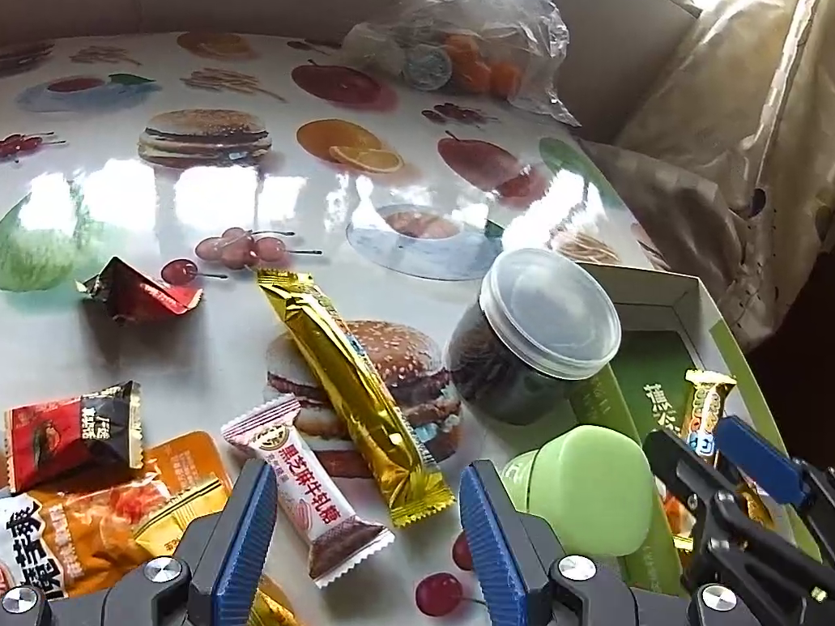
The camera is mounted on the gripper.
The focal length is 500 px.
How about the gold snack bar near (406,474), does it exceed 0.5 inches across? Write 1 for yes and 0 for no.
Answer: 1
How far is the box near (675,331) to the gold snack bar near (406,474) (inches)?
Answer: 10.0 inches
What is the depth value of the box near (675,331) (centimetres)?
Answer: 31.4 centimetres
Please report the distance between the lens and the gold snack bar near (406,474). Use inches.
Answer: 7.3 inches
